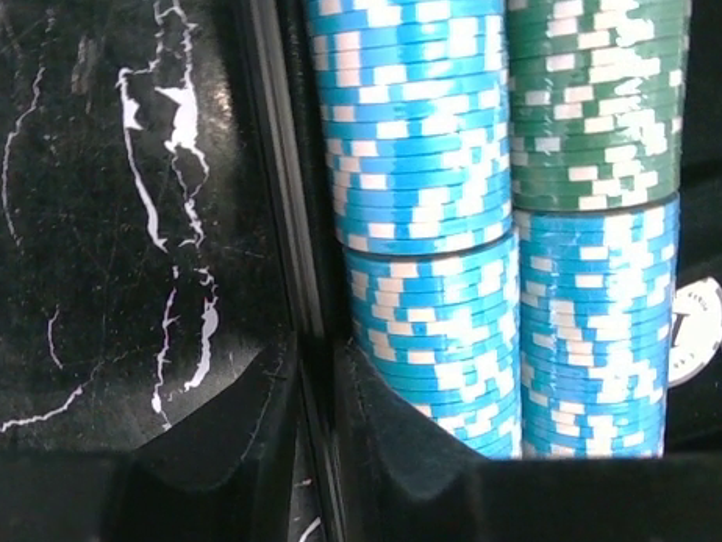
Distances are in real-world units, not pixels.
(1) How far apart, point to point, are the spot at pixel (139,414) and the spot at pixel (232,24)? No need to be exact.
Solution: 4 in
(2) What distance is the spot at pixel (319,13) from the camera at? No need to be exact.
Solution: 5 in
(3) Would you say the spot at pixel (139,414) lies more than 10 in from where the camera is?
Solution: nope
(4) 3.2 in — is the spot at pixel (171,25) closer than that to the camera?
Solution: nope
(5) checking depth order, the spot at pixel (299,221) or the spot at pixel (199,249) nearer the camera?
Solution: the spot at pixel (299,221)
